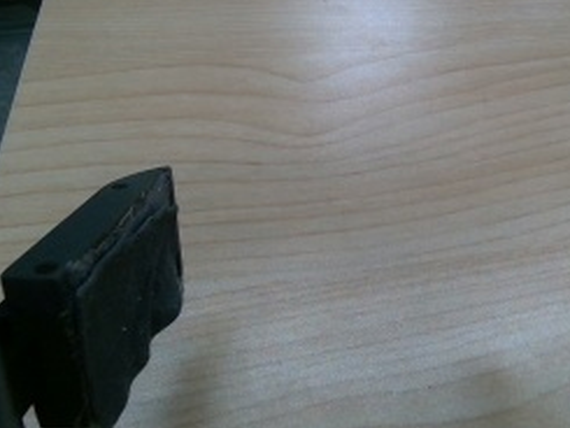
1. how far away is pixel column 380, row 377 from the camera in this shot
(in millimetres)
112 millimetres
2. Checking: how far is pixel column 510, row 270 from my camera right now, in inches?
5.0 inches
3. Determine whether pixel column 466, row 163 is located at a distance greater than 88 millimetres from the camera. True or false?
true
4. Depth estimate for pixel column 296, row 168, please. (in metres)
0.146 metres
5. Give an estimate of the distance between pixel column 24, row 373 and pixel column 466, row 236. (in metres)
0.105 metres
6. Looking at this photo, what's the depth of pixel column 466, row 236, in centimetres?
13.2 centimetres
